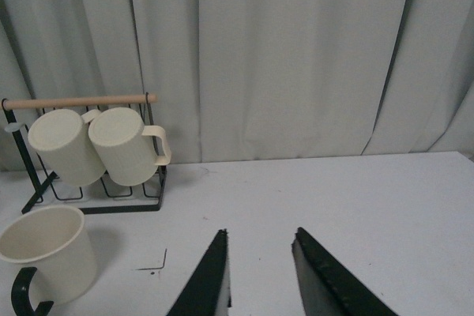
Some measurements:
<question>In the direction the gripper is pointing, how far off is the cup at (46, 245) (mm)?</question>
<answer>225mm</answer>
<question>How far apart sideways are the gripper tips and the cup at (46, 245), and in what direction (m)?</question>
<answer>0.24m to the left</answer>
